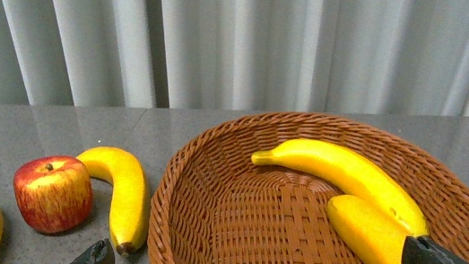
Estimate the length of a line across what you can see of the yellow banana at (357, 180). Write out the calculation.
Real span ≈ 15.9 cm
Edges: (278, 145), (420, 209)
Span in the image = √((420 - 278)² + (209 - 145)²) = 156 px
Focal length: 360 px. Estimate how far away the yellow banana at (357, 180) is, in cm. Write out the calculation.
Distance from the camera = focal length × real span / span in the image = 360 × 15.9 / 156 = 36.7 cm
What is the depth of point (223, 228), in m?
0.334
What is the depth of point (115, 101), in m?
0.676
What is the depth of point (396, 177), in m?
0.362
